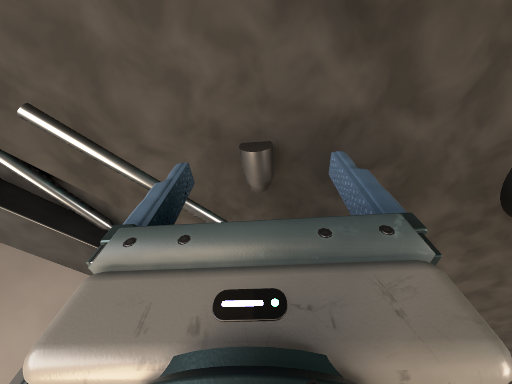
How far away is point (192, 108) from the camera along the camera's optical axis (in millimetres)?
167

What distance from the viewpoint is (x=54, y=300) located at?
1198 mm

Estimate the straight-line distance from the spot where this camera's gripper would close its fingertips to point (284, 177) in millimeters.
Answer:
48

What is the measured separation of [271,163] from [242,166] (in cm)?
2.6

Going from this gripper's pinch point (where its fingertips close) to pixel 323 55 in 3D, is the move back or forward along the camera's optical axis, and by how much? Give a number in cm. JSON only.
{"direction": "back", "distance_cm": 1.9}

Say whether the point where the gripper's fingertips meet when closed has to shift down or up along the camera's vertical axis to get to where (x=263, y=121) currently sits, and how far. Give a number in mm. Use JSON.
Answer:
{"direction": "up", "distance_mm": 41}

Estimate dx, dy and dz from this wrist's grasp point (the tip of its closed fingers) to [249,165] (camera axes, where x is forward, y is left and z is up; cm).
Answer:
(1.0, 0.8, 0.4)

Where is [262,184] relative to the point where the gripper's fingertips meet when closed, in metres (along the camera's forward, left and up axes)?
(0.021, -0.003, -0.012)

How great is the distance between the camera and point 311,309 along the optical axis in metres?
0.050

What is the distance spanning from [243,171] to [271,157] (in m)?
0.028

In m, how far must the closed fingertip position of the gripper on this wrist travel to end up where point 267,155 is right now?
0.015

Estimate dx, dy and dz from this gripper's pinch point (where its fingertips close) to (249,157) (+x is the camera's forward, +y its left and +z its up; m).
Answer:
(0.005, 0.008, 0.010)

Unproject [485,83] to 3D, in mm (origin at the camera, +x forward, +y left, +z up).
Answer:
(151, -172, 81)

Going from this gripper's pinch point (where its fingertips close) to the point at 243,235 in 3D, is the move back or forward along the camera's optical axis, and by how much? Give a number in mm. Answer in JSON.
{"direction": "back", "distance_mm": 90}

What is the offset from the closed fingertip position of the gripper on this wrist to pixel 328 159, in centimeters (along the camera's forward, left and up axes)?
(2.7, -6.6, 1.1)

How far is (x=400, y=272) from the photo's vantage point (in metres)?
0.055

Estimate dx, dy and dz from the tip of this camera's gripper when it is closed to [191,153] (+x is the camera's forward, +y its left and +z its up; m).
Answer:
(0.027, 0.063, 0.017)

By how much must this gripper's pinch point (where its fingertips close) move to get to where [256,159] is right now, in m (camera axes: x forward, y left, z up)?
(0.005, 0.002, 0.008)

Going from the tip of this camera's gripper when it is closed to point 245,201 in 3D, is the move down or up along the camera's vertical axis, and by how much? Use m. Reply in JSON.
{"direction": "down", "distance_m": 0.030}

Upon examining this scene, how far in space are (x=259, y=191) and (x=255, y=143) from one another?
4.5cm
